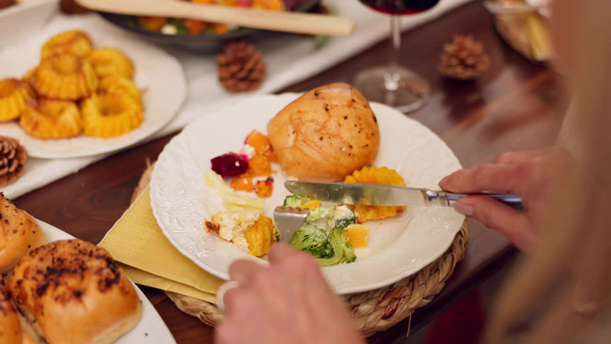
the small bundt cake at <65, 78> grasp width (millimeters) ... 67
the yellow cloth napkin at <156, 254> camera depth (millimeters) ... 659
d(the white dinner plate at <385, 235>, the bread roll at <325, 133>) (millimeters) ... 112
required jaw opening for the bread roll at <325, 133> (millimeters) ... 99
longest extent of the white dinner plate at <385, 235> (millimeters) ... 278
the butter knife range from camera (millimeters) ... 657
